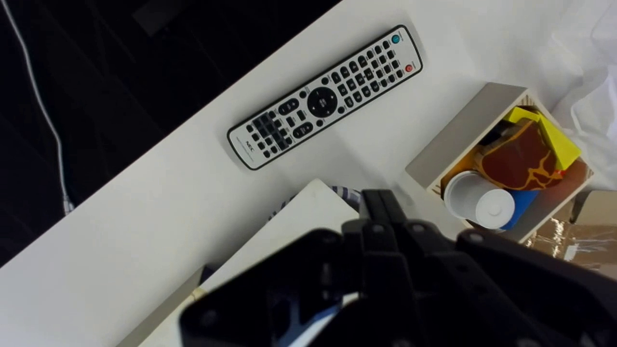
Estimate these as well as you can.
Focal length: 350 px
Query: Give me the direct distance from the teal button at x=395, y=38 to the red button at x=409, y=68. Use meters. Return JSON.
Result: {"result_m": 0.03}
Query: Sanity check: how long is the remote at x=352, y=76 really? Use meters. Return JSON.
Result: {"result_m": 0.21}
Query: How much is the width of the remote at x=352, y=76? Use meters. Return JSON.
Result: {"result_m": 0.05}
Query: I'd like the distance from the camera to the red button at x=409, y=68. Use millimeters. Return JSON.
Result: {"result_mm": 348}
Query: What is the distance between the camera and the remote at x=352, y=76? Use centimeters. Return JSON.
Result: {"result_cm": 35}
